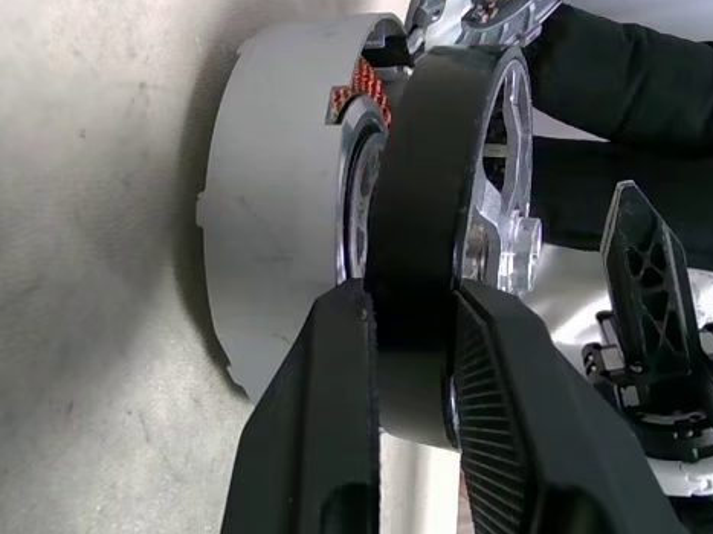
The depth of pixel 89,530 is 0.088 meters.
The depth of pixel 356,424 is 0.064 meters.
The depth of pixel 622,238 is 0.214 meters.
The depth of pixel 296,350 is 0.083 meters.
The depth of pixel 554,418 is 0.064 meters.
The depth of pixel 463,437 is 0.089 meters.
